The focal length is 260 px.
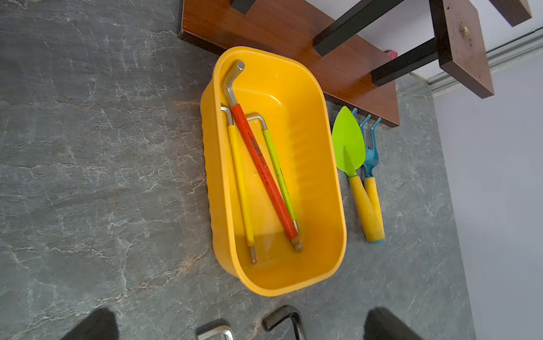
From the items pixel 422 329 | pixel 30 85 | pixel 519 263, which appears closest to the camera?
pixel 30 85

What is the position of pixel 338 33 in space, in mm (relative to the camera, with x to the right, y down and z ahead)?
(97, -191, 414)

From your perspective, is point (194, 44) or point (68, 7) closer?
point (68, 7)

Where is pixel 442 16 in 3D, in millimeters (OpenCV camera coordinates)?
(229, -195, 395)

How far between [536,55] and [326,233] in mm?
669

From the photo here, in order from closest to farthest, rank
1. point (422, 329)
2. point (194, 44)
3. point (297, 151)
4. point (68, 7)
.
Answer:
point (68, 7) → point (194, 44) → point (297, 151) → point (422, 329)

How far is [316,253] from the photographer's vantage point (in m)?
0.34

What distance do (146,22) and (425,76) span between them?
2.337 ft

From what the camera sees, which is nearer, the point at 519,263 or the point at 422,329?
the point at 422,329

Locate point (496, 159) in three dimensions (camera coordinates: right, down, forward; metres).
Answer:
(0.507, -0.022, 0.678)

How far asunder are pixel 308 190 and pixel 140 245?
0.710ft

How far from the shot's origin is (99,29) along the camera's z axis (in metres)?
0.25

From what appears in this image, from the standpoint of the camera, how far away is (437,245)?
0.62 m

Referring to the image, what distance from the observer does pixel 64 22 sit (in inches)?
9.08

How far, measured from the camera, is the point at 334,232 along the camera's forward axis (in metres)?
0.33

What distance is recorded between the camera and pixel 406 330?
8.1 centimetres

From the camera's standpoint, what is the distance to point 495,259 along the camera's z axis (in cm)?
65.4

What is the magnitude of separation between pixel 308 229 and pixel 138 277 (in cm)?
21.4

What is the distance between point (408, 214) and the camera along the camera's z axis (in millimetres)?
565

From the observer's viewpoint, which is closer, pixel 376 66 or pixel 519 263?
pixel 376 66

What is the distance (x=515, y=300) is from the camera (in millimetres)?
626

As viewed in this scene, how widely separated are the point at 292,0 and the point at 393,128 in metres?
0.32

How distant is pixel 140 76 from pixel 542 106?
0.80 metres
